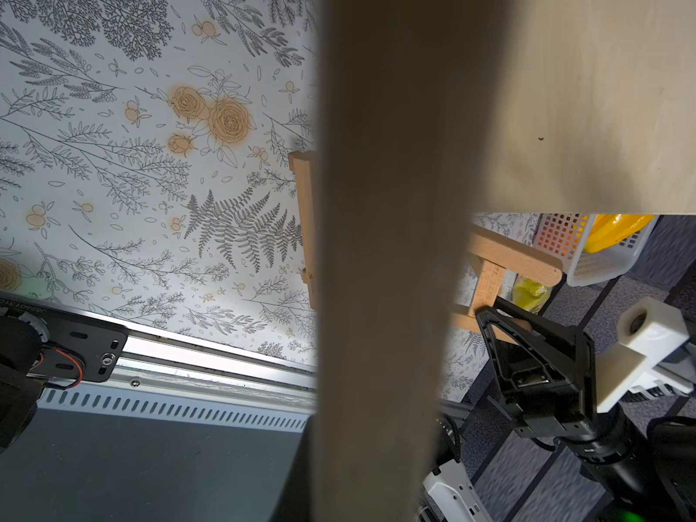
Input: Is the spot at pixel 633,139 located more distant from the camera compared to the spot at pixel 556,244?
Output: no
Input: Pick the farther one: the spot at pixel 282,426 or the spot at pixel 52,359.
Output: the spot at pixel 282,426
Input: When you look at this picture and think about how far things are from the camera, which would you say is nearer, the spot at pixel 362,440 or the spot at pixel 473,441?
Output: the spot at pixel 362,440
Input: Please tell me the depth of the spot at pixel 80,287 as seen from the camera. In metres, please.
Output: 0.300m
